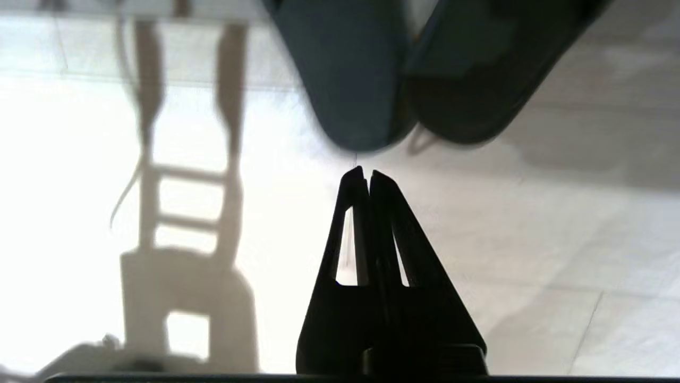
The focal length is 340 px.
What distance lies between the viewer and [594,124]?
31.4cm

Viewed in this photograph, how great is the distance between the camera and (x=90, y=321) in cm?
47.5

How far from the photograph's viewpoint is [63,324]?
483 mm

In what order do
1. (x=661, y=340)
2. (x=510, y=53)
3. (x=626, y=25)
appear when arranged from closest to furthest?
(x=510, y=53) → (x=626, y=25) → (x=661, y=340)

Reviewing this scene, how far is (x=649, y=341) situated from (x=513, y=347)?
0.487 feet

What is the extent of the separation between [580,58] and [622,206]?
0.511 ft

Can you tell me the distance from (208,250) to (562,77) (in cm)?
41.3

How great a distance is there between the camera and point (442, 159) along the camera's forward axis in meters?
0.342

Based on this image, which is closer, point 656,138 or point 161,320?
point 656,138

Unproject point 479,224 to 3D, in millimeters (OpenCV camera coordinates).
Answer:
(148, 33, 363)

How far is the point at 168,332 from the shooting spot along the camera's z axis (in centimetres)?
47.0

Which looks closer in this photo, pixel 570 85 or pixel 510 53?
pixel 510 53

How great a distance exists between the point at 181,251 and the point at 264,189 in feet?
0.462

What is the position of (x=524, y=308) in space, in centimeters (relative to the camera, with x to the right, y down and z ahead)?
(21.3, 13.4, 39.4)

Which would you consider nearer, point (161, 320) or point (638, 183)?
point (638, 183)

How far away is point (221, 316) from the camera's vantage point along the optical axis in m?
0.449

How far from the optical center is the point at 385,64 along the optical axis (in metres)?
0.217

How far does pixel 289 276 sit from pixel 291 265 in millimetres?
17

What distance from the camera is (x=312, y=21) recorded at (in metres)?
0.217

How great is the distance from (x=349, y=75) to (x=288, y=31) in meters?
0.050

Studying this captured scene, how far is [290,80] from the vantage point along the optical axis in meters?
0.330

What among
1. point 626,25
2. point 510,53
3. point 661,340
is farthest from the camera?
point 661,340

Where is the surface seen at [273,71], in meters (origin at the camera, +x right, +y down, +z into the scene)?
(-0.065, -0.116, 0.328)
